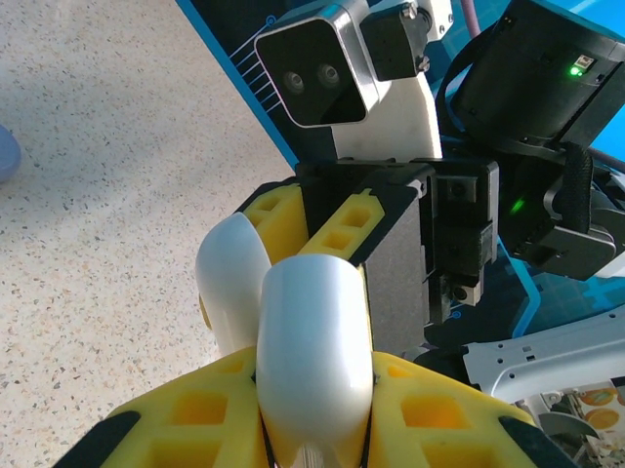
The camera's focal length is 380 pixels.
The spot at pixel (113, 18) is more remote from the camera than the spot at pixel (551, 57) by 269 millimeters.
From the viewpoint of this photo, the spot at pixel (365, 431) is 64 millimeters away.
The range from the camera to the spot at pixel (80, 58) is 363 millimeters.
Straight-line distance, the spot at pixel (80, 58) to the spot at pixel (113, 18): 105 millimeters.
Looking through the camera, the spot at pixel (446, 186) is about 148 millimeters away.
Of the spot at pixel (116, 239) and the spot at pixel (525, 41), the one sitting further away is the spot at pixel (116, 239).
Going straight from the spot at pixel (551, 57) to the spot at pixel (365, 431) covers 175 millimeters.
